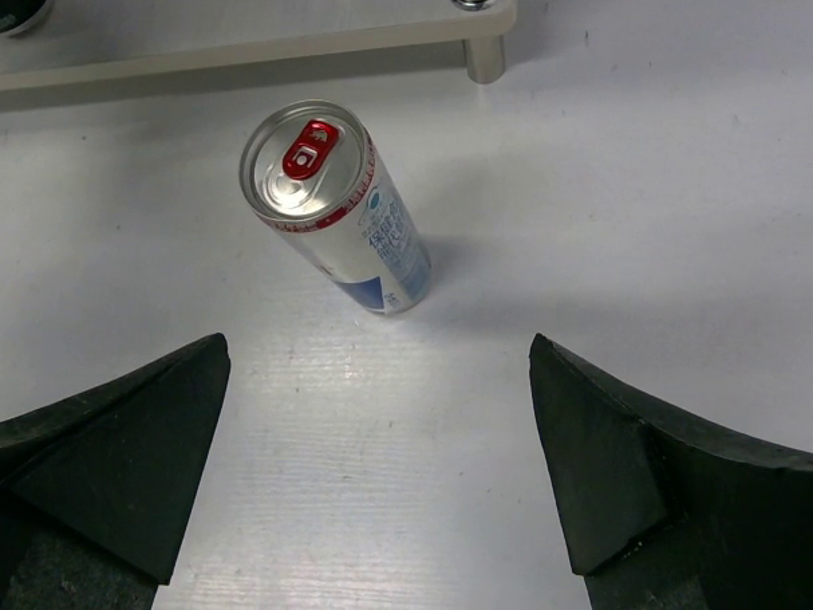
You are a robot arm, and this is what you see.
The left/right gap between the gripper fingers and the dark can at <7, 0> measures 10in left.
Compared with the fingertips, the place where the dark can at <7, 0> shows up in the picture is higher.
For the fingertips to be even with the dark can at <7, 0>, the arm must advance 11in.
